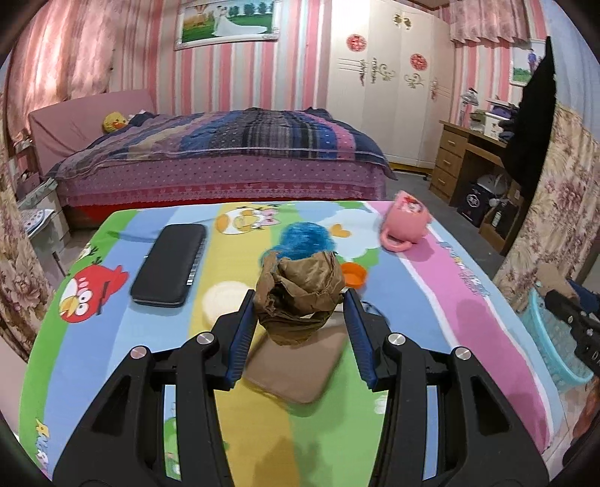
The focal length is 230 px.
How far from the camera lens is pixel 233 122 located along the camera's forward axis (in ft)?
4.01

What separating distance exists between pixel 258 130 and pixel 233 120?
538 millimetres

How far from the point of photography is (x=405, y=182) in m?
2.14

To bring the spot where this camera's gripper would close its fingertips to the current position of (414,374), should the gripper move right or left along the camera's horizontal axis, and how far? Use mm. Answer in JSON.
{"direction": "right", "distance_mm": 34}

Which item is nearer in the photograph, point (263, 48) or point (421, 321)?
point (421, 321)

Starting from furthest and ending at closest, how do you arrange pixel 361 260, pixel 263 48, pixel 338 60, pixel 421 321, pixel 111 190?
pixel 263 48 > pixel 338 60 > pixel 111 190 > pixel 361 260 > pixel 421 321

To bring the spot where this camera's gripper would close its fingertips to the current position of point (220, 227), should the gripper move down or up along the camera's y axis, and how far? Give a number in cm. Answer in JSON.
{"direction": "up", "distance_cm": 5.2}

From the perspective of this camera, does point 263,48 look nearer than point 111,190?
No

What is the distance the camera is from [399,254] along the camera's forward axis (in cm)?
34.0

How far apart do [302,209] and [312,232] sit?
0.14 meters

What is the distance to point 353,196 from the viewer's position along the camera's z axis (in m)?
1.12

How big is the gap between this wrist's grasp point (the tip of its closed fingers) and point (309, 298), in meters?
0.03

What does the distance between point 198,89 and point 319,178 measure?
2.42 metres

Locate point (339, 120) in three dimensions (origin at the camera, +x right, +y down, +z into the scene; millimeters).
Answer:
(408, -1220, 2147)

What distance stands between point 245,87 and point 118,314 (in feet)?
9.64

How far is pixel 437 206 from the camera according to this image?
5.746ft

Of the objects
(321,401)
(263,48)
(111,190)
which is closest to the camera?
(321,401)

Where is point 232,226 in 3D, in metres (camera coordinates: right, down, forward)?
(-0.109, -0.020, 0.365)

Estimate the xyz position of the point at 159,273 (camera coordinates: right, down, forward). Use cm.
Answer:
(-17.9, 4.4, 25.6)

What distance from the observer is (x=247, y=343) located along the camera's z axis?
8.7cm

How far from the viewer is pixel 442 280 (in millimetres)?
290

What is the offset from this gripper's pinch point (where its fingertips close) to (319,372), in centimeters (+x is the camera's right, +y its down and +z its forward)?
(1.8, 8.6, 5.3)

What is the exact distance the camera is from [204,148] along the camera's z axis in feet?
3.12

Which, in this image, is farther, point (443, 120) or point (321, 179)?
point (443, 120)

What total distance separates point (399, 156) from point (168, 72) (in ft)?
10.15

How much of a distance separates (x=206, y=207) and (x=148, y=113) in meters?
2.61

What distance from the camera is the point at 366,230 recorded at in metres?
0.39
